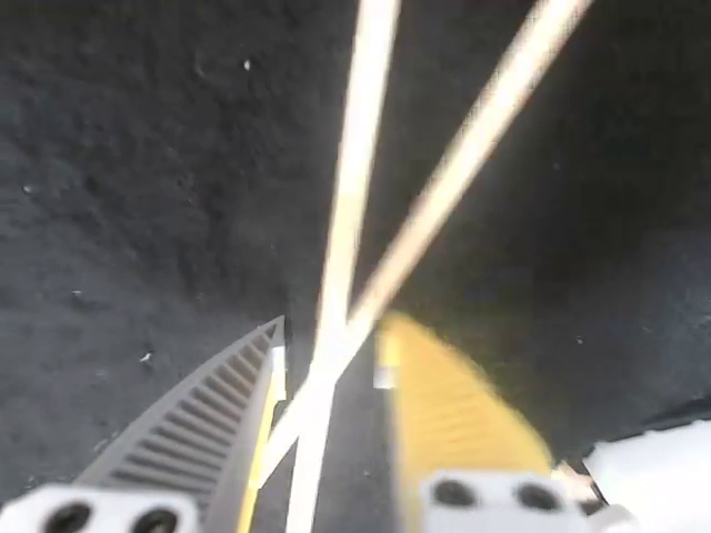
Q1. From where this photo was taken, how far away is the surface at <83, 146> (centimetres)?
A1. around 11 centimetres

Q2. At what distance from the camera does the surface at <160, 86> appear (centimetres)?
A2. around 10 centimetres

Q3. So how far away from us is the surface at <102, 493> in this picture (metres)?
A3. around 0.07 metres

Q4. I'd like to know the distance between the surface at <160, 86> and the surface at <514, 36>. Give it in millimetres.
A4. around 73 millimetres

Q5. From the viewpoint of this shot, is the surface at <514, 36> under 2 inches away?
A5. no

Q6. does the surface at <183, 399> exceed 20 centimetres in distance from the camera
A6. no

